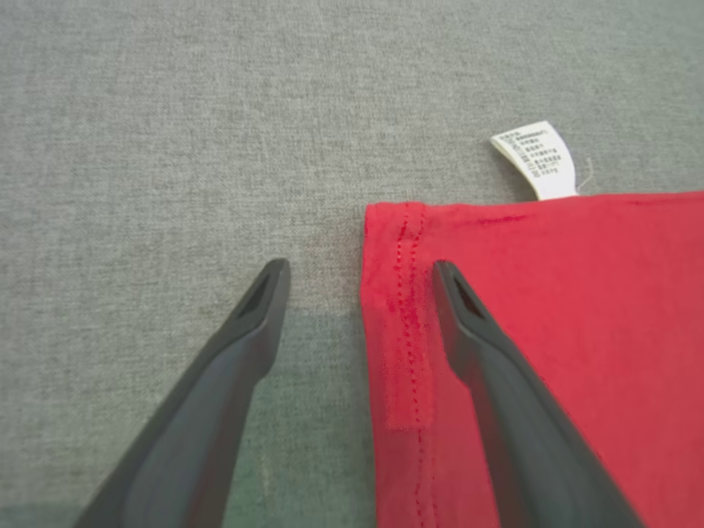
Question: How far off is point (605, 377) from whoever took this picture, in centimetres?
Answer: 11.5 cm.

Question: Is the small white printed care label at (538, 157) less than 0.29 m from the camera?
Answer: yes

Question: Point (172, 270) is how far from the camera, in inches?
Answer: 4.1 in.

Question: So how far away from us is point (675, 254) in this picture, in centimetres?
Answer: 13.1 cm or so.

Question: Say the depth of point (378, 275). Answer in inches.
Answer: About 4.3 in.

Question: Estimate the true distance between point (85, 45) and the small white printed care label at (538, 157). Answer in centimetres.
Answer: Estimated: 16.6 cm.

